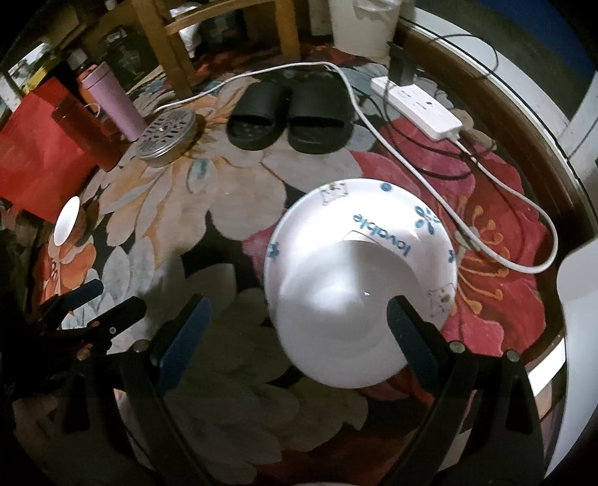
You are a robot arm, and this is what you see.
<question>How far off is the spot at x=170, y=226 from whoever took this picture?</question>
<answer>It's about 31.0 cm away.</answer>
<question>How far off is the spot at x=403, y=329 from whoever took this picture?</question>
<answer>It's about 9.1 cm away.</answer>
<question>How far off is the spot at x=128, y=177 from whoever took this picture?</question>
<answer>It's about 37.2 cm away.</answer>
<question>How far off is the spot at x=273, y=396 from whoever took this picture?</question>
<answer>It's about 21.2 cm away.</answer>
<question>How far off is the spot at x=310, y=132 from whoever took this picture?</question>
<answer>It's about 31.4 cm away.</answer>
